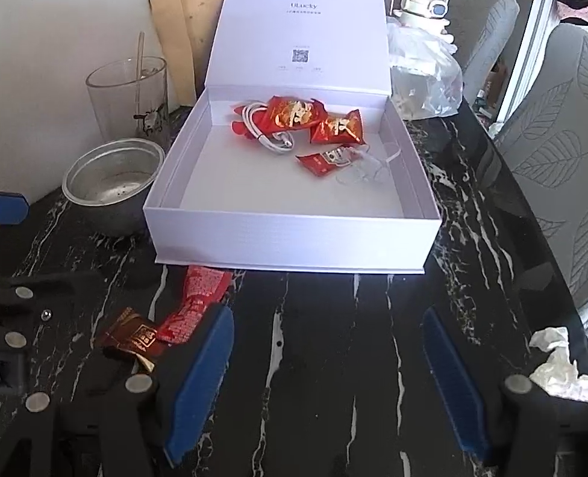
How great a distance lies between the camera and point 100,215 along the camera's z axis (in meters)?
0.268

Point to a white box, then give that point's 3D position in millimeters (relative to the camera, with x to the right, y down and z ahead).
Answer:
[293, 241], at (0, 2, 271)

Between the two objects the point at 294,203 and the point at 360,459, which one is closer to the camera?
the point at 360,459

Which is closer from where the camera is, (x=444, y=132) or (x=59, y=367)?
(x=59, y=367)

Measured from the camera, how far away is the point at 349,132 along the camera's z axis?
15.63 inches

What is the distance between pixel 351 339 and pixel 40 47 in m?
0.403

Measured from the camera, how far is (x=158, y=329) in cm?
24.2

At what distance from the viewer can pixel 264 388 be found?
0.742ft

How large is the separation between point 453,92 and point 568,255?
0.280 m

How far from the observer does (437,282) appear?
290 mm

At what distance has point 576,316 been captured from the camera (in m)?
0.260

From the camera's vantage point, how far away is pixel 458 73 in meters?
0.439

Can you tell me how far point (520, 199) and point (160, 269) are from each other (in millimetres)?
390

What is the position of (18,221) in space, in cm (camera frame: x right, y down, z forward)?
(-16.5, -0.6, 17.6)

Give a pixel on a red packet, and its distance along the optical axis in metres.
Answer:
(194, 301), 0.256 metres

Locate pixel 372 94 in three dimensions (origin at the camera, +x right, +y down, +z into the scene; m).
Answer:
(0.090, -0.169, 0.405)

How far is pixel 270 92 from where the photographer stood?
409 mm

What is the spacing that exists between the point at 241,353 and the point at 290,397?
0.045m

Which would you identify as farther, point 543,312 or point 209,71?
point 209,71

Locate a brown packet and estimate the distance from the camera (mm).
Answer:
(137,334), 234 mm
